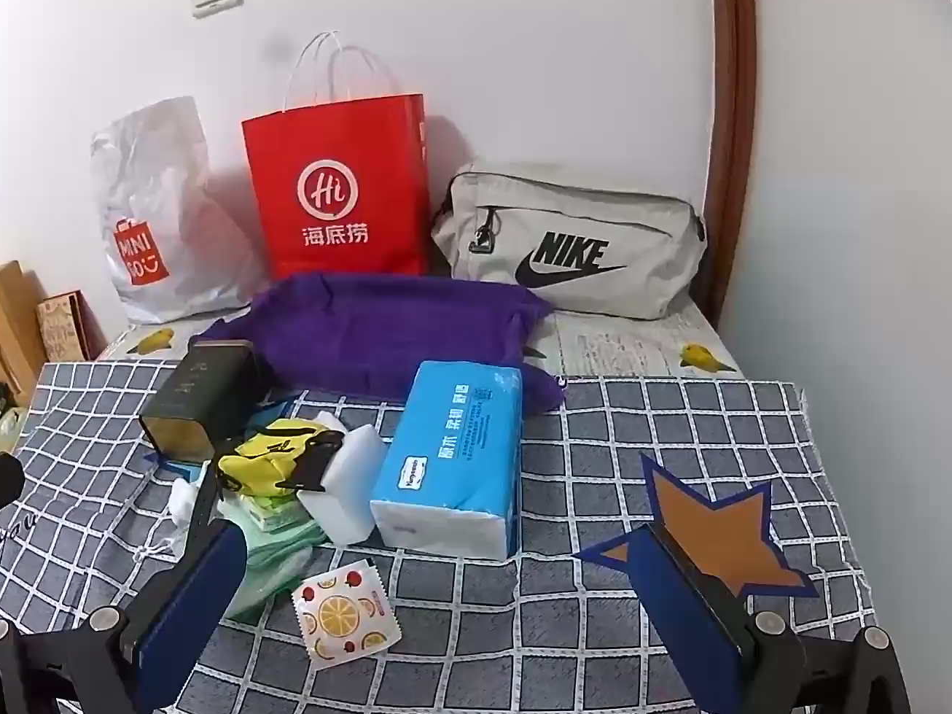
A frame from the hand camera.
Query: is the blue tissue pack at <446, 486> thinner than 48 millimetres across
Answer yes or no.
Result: no
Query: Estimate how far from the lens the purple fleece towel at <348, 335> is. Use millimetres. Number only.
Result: 530
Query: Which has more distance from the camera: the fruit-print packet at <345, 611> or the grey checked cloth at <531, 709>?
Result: fruit-print packet
